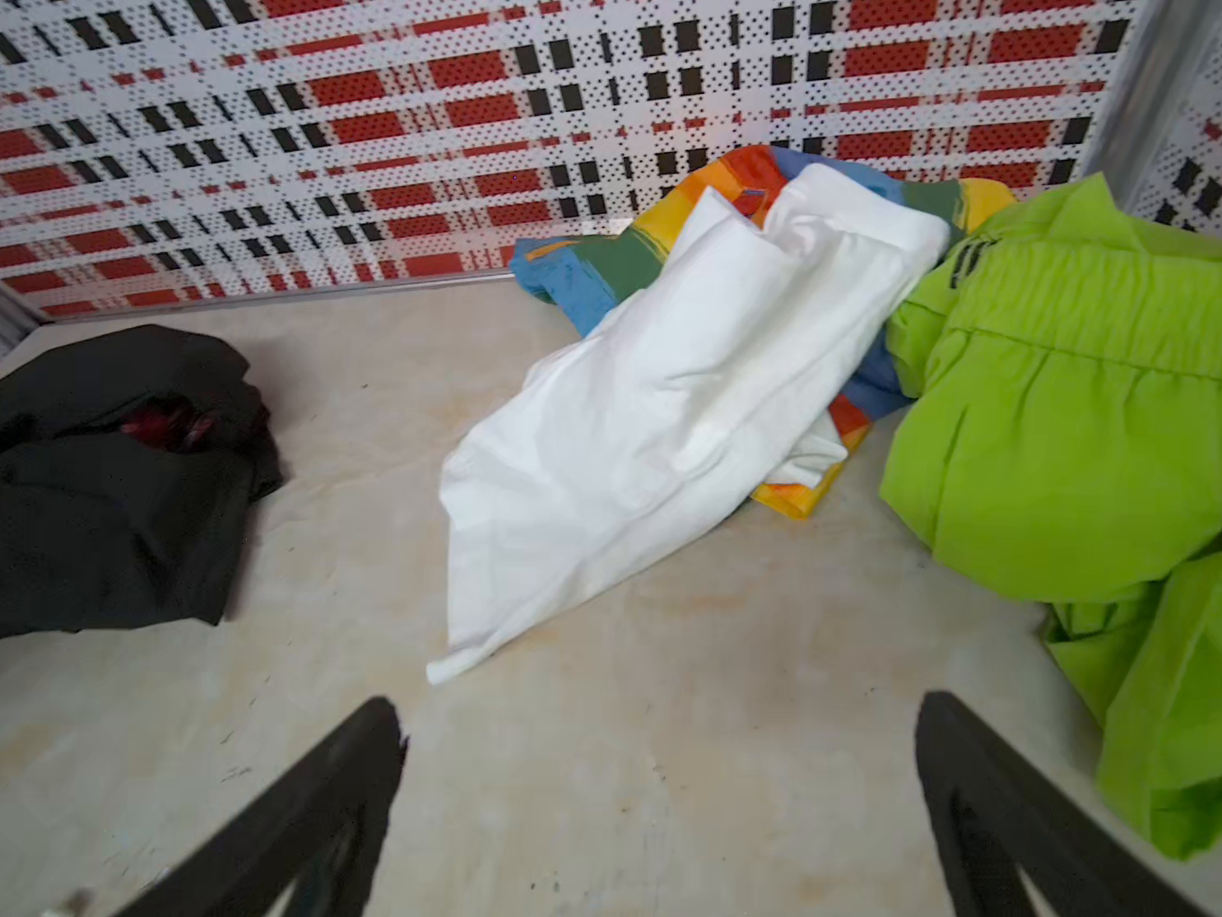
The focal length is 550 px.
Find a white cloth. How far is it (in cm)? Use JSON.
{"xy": [647, 425], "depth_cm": 32.5}
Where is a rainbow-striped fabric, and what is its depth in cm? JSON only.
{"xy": [581, 272], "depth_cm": 48.1}
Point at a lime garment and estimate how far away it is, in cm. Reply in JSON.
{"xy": [1118, 357], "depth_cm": 24.5}
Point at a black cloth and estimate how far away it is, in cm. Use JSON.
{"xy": [38, 522], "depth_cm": 34.8}
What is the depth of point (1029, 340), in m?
0.26
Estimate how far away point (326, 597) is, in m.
0.37
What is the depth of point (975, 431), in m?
0.26
